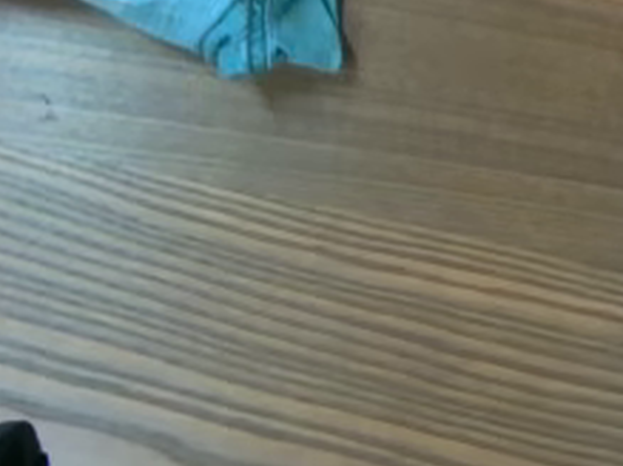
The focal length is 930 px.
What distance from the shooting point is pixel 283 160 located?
42.5 cm

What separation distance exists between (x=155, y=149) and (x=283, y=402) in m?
0.125

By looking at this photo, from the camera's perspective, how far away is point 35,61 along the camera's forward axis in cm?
42.9

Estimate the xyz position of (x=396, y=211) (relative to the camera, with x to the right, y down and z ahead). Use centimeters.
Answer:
(4.0, -1.0, 42.3)

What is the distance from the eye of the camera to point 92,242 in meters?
0.429

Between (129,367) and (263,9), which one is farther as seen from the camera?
(129,367)

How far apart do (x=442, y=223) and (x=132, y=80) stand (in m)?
0.151

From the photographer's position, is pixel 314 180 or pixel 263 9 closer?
pixel 263 9

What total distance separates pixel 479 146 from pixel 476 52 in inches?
1.73

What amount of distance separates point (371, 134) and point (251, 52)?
0.074 meters

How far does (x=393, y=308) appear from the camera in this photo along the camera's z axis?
424 millimetres

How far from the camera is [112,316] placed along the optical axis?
1.409 ft

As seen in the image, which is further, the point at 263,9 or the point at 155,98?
the point at 155,98

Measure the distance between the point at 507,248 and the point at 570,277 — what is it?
0.107 feet

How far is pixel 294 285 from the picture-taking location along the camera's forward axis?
1.397 feet

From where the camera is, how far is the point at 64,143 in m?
0.429

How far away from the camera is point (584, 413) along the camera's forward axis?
1.382 ft

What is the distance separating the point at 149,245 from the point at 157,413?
7.3cm

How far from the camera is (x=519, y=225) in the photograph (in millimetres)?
421

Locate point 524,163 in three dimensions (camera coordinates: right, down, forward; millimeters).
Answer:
(99, -32, 420)

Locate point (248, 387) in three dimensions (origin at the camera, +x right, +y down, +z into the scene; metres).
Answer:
(-0.025, 0.067, 0.428)
